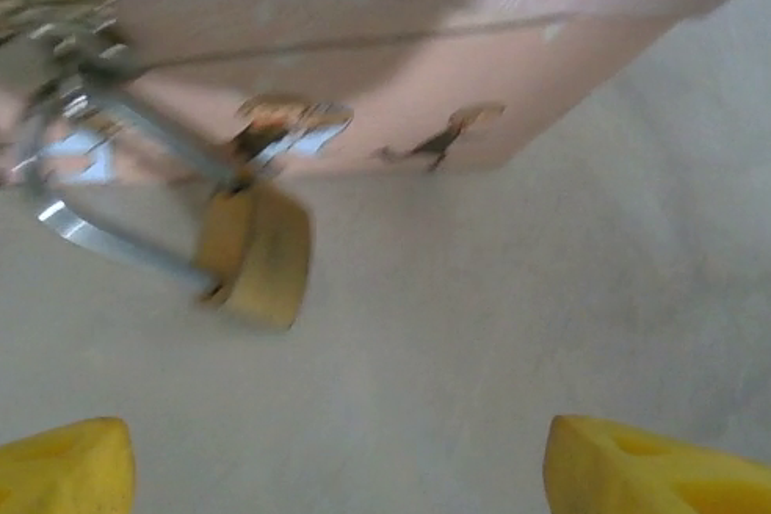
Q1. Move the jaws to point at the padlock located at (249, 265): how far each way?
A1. 0.7 inches to the left / 0.4 inches up

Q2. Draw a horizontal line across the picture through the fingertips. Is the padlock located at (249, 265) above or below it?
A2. above

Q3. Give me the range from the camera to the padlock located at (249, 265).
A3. 4.8 inches

